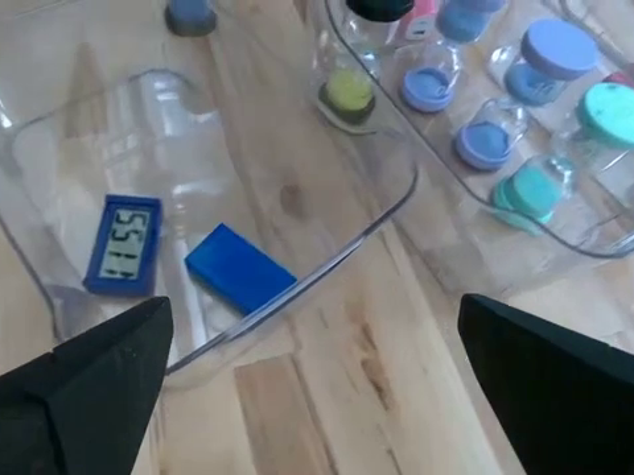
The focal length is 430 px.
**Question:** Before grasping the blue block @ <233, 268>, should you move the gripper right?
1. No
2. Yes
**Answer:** 1

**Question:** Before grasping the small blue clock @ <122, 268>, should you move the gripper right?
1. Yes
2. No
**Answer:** 2

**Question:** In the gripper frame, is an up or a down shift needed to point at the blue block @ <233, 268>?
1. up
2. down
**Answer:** 2

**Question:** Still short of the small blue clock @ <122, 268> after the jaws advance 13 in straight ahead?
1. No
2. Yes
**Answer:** 1

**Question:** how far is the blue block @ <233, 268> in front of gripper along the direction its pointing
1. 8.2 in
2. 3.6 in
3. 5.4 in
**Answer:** 3

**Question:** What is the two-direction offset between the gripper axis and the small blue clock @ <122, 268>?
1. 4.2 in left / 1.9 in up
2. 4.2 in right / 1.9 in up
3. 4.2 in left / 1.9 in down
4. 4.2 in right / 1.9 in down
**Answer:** 3

